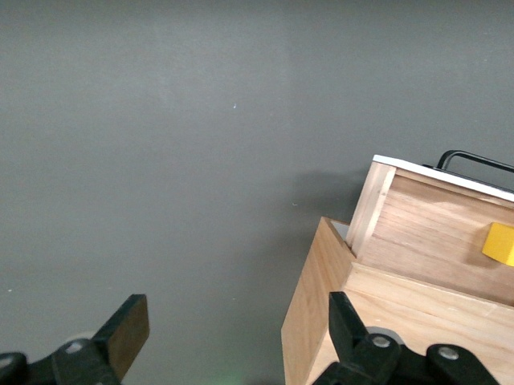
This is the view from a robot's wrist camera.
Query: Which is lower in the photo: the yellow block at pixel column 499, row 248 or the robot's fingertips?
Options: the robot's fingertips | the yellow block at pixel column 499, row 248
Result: the robot's fingertips
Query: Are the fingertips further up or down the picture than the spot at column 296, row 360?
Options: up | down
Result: up
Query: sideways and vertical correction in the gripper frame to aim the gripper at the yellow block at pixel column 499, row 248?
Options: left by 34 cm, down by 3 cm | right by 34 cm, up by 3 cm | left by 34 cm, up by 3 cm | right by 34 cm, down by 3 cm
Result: right by 34 cm, down by 3 cm
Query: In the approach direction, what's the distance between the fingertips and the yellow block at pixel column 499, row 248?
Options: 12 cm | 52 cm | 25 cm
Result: 25 cm
